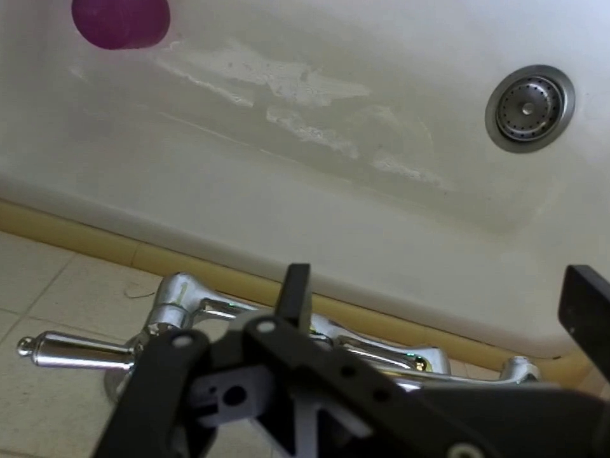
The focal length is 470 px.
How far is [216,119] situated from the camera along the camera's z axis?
0.583 meters

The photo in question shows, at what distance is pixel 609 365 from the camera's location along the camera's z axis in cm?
12.4

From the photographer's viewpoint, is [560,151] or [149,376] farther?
[560,151]

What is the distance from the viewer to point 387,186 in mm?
620

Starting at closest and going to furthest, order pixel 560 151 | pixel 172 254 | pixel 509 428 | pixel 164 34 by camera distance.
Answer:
1. pixel 509 428
2. pixel 172 254
3. pixel 164 34
4. pixel 560 151

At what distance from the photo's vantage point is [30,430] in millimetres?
332

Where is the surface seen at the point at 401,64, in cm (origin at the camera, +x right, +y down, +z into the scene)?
(11.4, -19.5, 54.4)

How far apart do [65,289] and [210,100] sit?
267mm

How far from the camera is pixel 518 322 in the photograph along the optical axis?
1.878 feet

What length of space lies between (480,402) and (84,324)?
1.300ft

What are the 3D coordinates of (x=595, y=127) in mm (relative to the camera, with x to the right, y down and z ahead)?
(372, -130, 567)

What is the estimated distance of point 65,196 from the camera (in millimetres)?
490

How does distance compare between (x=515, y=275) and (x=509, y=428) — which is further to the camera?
(x=515, y=275)

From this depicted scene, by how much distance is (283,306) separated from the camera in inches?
5.02

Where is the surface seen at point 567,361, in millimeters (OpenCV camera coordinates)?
(332, 168, 564)

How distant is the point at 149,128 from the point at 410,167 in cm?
32.9

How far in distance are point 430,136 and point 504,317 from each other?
249mm

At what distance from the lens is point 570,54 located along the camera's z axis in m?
0.527

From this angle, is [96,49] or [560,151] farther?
[560,151]

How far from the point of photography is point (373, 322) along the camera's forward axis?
0.531 m

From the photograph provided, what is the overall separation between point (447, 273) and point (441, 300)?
1.82 inches

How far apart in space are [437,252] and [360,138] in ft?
0.596

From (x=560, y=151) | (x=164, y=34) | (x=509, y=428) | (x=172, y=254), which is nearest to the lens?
(x=509, y=428)
